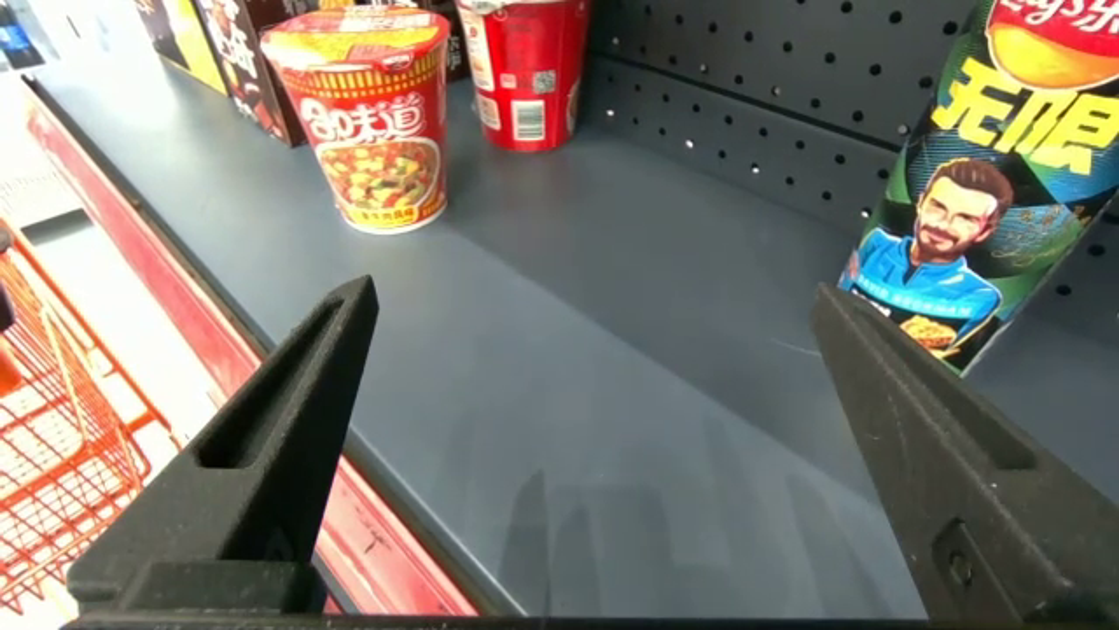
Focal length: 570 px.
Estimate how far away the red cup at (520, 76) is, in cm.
38.7
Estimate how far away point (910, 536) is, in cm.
8.9
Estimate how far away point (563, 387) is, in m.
0.256
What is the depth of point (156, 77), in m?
0.523
